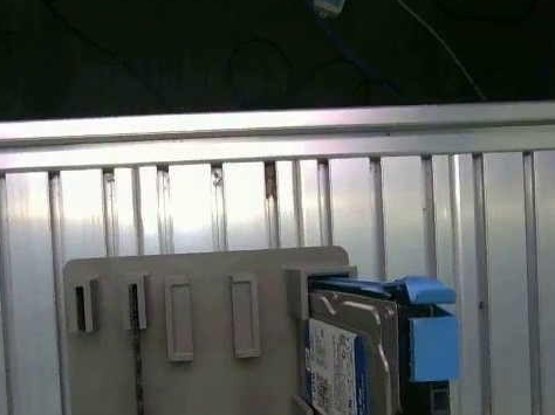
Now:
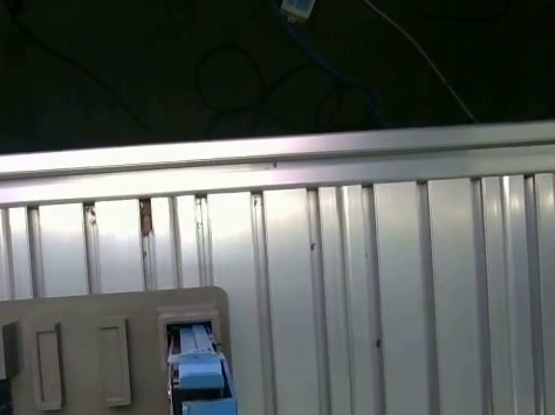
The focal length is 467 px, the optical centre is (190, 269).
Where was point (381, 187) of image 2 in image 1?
[489, 157]
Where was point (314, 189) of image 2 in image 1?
[428, 157]
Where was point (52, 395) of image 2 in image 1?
[184, 346]
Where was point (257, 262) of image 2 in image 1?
[373, 224]
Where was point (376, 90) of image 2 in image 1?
[403, 86]
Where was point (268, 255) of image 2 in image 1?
[384, 218]
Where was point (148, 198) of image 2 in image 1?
[272, 161]
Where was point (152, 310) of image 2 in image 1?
[278, 267]
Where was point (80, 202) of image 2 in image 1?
[208, 164]
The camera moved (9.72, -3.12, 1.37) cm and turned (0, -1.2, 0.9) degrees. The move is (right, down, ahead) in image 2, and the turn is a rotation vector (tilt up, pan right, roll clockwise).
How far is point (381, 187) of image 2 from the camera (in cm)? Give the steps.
In image 1: (489, 157)
Lens distortion: small
With the camera's turn undone = (489, 157) rotated by (0, 1.2, -0.9) degrees = (501, 151)
Disparity in x = 501 − 381 = 120 px
Pixels from centre = 501 − 190 = 311 px
Depth = (focal length × move right − pixels from centre × move ahead) / disparity = (467 × 9.72 − 311 × 1.37) / 120 = (4539.24 − 426.07) / 120 = 4113.17 / 120 = 34.3 cm
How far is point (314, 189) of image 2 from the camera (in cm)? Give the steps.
In image 1: (428, 157)
Lens distortion: small
With the camera's turn undone = (428, 157) rotated by (0, 1.2, -0.9) degrees = (439, 152)
Disparity in x = 439 − 314 = 125 px
Pixels from centre = 439 − 190 = 249 px
Depth = (focal length × move right − pixels from centre × move ahead) / disparity = (467 × 9.72 − 249 × 1.37) / 125 = (4539.24 − 341.13) / 125 = 4198.11 / 125 = 33.6 cm
